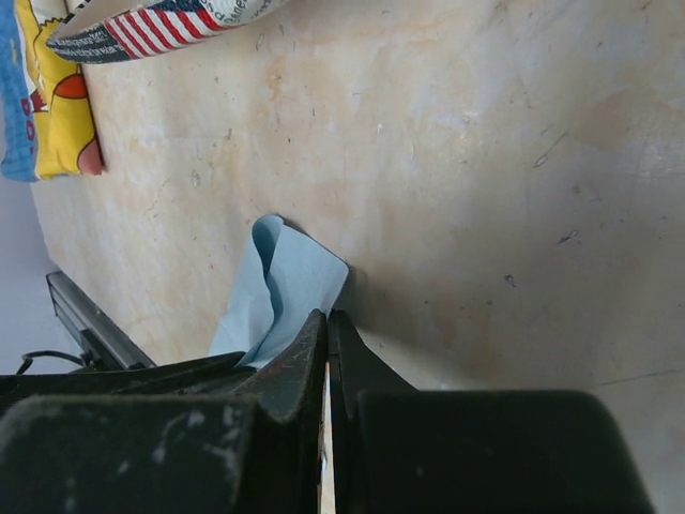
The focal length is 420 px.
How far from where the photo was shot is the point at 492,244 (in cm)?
10.4

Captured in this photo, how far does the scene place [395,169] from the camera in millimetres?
120

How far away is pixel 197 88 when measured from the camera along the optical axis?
188 mm

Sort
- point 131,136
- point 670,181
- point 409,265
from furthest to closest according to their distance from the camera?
point 131,136
point 409,265
point 670,181

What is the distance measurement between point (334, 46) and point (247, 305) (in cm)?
11.0

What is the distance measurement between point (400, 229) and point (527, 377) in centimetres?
5.2

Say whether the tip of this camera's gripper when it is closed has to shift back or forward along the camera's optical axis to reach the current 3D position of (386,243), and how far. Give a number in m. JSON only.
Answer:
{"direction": "back", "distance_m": 0.019}

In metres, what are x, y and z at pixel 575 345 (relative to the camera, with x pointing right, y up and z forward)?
(0.054, -0.020, 0.096)

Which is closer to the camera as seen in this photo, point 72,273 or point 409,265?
point 409,265

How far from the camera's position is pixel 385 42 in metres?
0.112

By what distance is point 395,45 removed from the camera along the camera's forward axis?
0.110 metres

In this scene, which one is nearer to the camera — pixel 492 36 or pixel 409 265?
pixel 492 36

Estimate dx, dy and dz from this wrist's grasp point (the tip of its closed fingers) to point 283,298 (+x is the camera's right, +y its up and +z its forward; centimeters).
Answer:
(-2.0, 0.5, 2.1)

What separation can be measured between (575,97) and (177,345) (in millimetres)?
284

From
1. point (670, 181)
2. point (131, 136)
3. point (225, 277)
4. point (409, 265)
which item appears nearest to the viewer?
point (670, 181)

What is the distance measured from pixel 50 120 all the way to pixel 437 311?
12.47 inches

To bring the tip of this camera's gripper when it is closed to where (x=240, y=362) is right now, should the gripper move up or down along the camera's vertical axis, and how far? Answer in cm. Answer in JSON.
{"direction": "down", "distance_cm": 2.0}

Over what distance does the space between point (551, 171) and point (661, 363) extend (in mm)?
45

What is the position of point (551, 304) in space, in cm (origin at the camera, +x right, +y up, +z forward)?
(4.9, -1.0, 9.7)

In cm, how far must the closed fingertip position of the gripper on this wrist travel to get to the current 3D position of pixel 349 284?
1.4

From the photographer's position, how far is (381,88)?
117 millimetres

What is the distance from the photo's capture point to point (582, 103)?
0.271ft

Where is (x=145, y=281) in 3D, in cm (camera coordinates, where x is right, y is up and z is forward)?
(-14.8, -1.5, 31.2)

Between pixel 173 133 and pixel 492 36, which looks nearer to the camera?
pixel 492 36

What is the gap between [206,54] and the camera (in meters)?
0.176

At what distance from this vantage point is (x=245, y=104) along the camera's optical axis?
0.165 meters

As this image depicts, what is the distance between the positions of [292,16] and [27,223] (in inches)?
26.38
